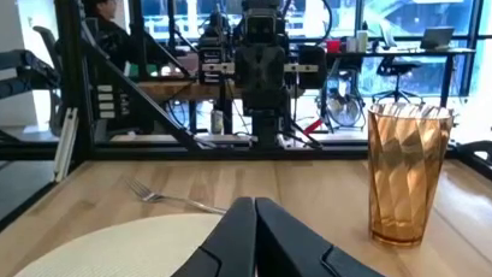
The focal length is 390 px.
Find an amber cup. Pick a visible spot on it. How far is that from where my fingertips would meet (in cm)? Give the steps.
Where the fingertips would meet: pixel (262, 218), depth: about 10.9 cm
Amber cup: pixel (409, 128), depth: about 41.3 cm
Ahead = object depth - fingertip depth = 41.3 - 10.9 = 30.4 cm
Right of the fingertips: about 18.5 cm
Down from the fingertips: about -4.3 cm
Total distance = sqrt(ahead^2 + right^2 + down^2) = sqrt(30.4^2 + 18.5^2 + (-4.3)^2) = 35.8 cm
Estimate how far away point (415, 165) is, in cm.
41.9
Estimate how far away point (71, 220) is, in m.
0.54
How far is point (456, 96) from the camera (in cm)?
410.6
